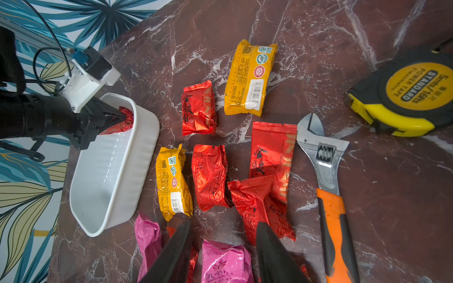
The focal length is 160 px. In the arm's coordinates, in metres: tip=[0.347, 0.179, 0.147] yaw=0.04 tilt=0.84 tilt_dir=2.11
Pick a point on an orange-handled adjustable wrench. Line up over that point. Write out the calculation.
Orange-handled adjustable wrench: pixel (329, 172)
Spot straight below the gripper: (263, 208)
Gap right in the image ≈ 0.069 m
Gap up in the image ≈ 0.037 m
Image right, in the arm's axes = (cos(yaw), sin(yaw)) = (cos(0.04), sin(0.04)) = (0.999, 0.040)
Image up, in the arm's axes = (-sin(yaw), cos(yaw)) = (-0.040, 0.999)
Move = gap right · image right + gap up · image up = 0.069 · (0.999, 0.040) + 0.037 · (-0.040, 0.999) = (0.067, 0.040) m
Goal = tip + move = (0.347, 0.179) + (0.067, 0.040) = (0.414, 0.219) m
Distance to move = √(0.067² + 0.040²) = 0.078 m
Already lined up (within 0.02 m)? 0.078 ≥ 0.02, so no
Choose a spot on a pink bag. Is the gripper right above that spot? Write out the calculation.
Pink bag: pixel (225, 262)
Spot straight below the gripper: (263, 208)
Gap right in the image ≈ -0.043 m
Gap up in the image ≈ -0.053 m
Image right, in the arm's axes = (cos(yaw), sin(yaw)) = (cos(0.04), sin(0.04)) = (0.999, 0.040)
Image up, in the arm's axes = (-sin(yaw), cos(yaw)) = (-0.040, 0.999)
Move = gap right · image right + gap up · image up = -0.043 · (0.999, 0.040) + (-0.053) · (-0.040, 0.999) = (-0.041, -0.055) m
Goal = tip + move = (0.347, 0.179) + (-0.041, -0.055) = (0.306, 0.124) m
Distance to move = √((-0.041)² + (-0.055)²) = 0.069 m
Lined up (within 0.02 m)? 0.069 ≥ 0.02, so no
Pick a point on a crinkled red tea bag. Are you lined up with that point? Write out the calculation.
Crinkled red tea bag: pixel (125, 122)
Spot straight below the gripper: (263, 208)
Gap right in the image ≈ -0.303 m
Gap up in the image ≈ 0.147 m
Image right, in the arm's axes = (cos(yaw), sin(yaw)) = (cos(0.04), sin(0.04)) = (0.999, 0.040)
Image up, in the arm's axes = (-sin(yaw), cos(yaw)) = (-0.040, 0.999)
Move = gap right · image right + gap up · image up = -0.303 · (0.999, 0.040) + 0.147 · (-0.040, 0.999) = (-0.309, 0.135) m
Goal = tip + move = (0.347, 0.179) + (-0.309, 0.135) = (0.038, 0.314) m
Distance to move = √((-0.309)² + 0.135²) = 0.337 m
Lined up (within 0.02 m)? 0.337 ≥ 0.02, so no
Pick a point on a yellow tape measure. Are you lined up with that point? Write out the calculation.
Yellow tape measure: pixel (404, 90)
Spot straight below the gripper: (263, 208)
Gap right in the image ≈ 0.130 m
Gap up in the image ≈ 0.100 m
Image right, in the arm's axes = (cos(yaw), sin(yaw)) = (cos(0.04), sin(0.04)) = (0.999, 0.040)
Image up, in the arm's axes = (-sin(yaw), cos(yaw)) = (-0.040, 0.999)
Move = gap right · image right + gap up · image up = 0.130 · (0.999, 0.040) + 0.100 · (-0.040, 0.999) = (0.126, 0.105) m
Goal = tip + move = (0.347, 0.179) + (0.126, 0.105) = (0.473, 0.284) m
Distance to move = √(0.126² + 0.105²) = 0.164 m
Lined up (within 0.02 m)? 0.164 ≥ 0.02, so no
